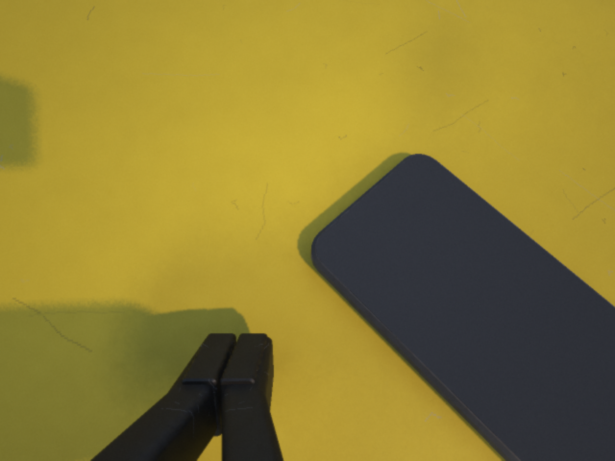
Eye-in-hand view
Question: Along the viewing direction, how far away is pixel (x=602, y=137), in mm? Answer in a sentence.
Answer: It's roughly 177 mm from the lens.

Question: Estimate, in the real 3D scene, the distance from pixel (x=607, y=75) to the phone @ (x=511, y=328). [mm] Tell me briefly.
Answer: About 177 mm.

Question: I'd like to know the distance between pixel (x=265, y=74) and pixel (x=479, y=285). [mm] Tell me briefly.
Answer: Straight line: 146 mm.

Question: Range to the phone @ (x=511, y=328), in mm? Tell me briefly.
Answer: Somewhere near 128 mm.

